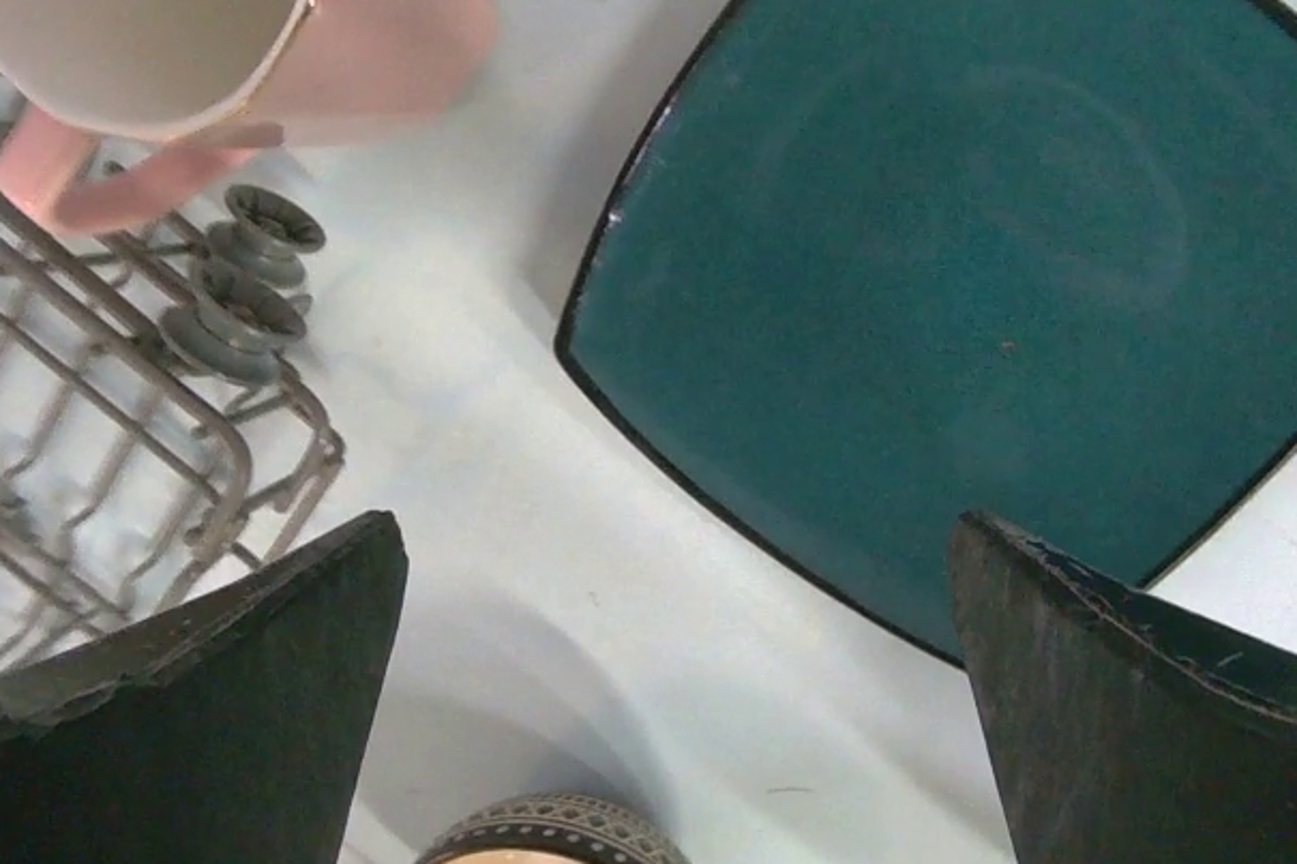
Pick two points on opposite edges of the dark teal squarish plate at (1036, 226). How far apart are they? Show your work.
Physical size ≈ 18.9 cm
Edge pixels: (712, 34), (1269, 471)
Size in pixels = √((1269 − 712)² + (471 − 34)²) = 708 px
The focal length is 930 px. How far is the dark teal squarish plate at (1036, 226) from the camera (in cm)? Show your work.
Distance from the camera = focal length × physical size ÷ size in pixels = 930 × 18.9 ÷ 708 = 24.8 cm
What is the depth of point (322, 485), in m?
0.288
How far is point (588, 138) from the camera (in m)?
0.274
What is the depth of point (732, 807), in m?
0.319
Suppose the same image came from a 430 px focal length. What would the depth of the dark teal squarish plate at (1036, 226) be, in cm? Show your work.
Distance from the camera = focal length × physical size ÷ size in pixels = 430 × 18.9 ÷ 708 = 11.5 cm
